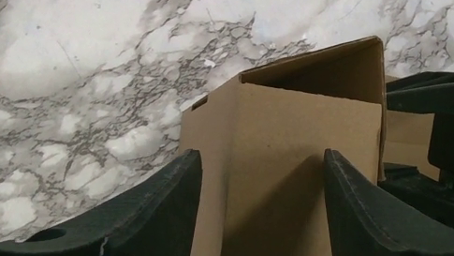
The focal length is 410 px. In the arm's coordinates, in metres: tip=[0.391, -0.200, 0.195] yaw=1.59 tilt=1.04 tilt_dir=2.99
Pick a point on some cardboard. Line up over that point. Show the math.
Cardboard: at (300, 106)
Going straight down, the gripper lands at: (261, 158)
Gap right in the picture ≈ 0.013 m
Gap up in the picture ≈ 0.019 m
Picture right, in the arm's axes = (cos(yaw), sin(yaw)) = (cos(1.59), sin(1.59)) = (-0.019, 1.000)
Picture up, in the arm's axes = (-sin(yaw), cos(yaw)) = (-1.000, -0.019)
Move = gap right · picture right + gap up · picture up = 0.013 · (-0.019, 1.000) + 0.019 · (-1.000, -0.019) = (-0.019, 0.013) m
New position = tip + move = (0.391, -0.200) + (-0.019, 0.013) = (0.372, -0.187) m
Length of the move = √((-0.019)² + 0.013²) = 0.023 m
Lined up before the move (within 0.02 m)? 0.023 ≥ 0.02, so no
